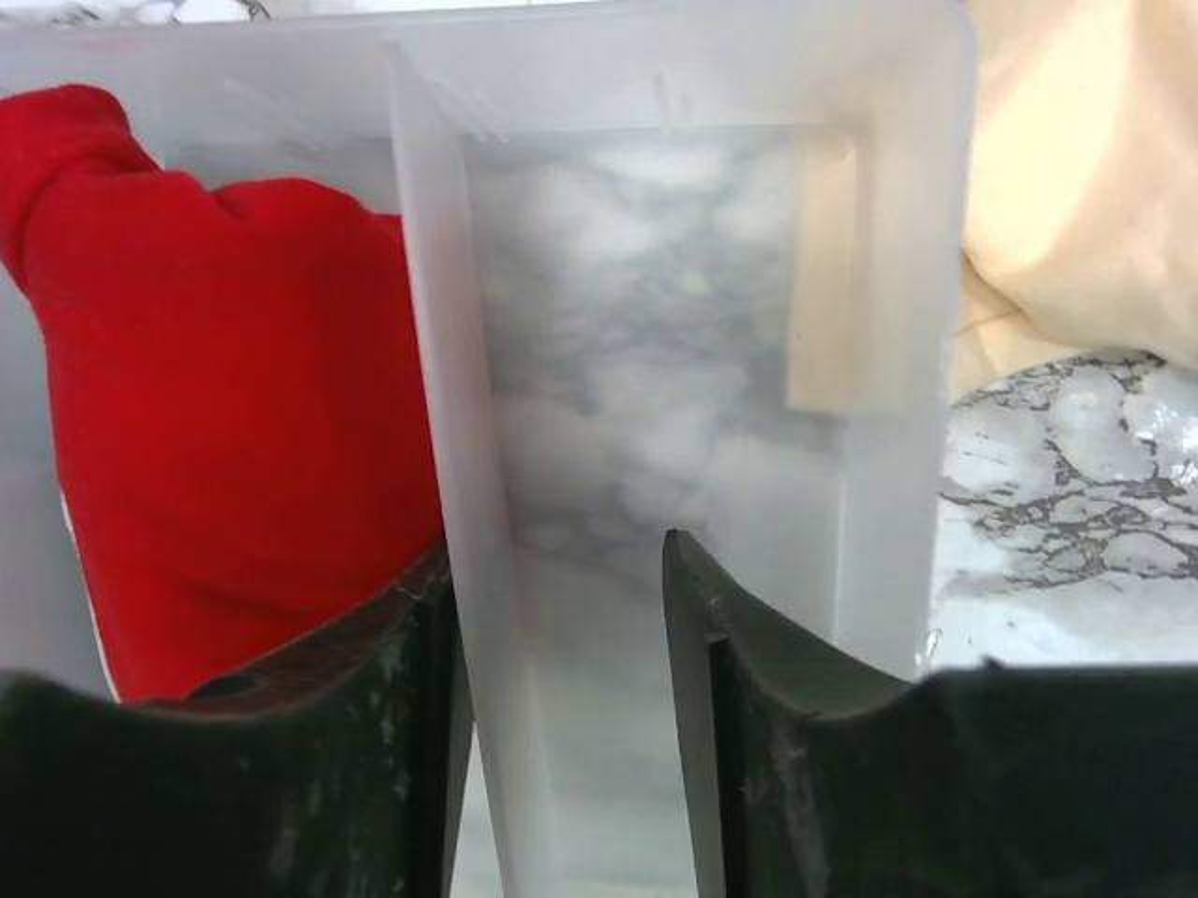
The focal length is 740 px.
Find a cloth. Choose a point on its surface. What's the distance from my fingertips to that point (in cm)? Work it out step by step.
Where the fingertips would meet: pixel (576, 550), depth: about 14.9 cm
Cloth: pixel (244, 440), depth: about 11.5 cm
Forward = object depth - fingertip depth = 11.5 - 14.9 = -3.4 cm
Right of the fingertips: about -5.1 cm
Down from the fingertips: about -2.2 cm
Straight-line distance = sqrt(forward^2 + right^2 + down^2) = sqrt((-3.4)^2 + (-5.1)^2 + (-2.2)^2) = 6.5 cm
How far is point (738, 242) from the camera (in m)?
0.15
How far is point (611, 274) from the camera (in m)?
0.15
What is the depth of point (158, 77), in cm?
14.5
